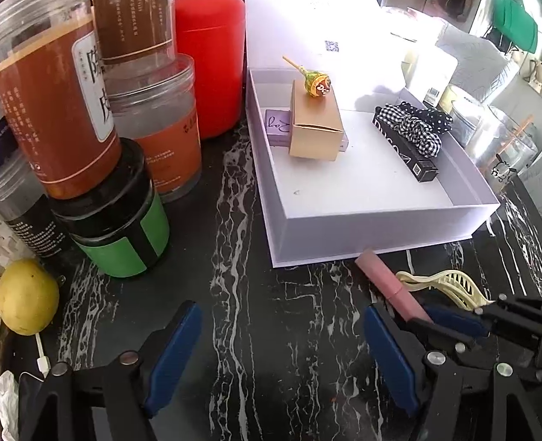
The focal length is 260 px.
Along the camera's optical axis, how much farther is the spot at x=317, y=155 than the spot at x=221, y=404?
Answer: 9.8 cm
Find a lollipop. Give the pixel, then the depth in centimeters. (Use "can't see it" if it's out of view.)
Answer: x=315, y=81, 22.1 cm
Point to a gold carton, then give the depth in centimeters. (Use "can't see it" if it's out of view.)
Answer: x=315, y=125, 20.7 cm
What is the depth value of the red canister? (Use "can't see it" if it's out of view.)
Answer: 20.0 cm
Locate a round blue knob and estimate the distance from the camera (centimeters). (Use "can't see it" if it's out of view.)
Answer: can't see it
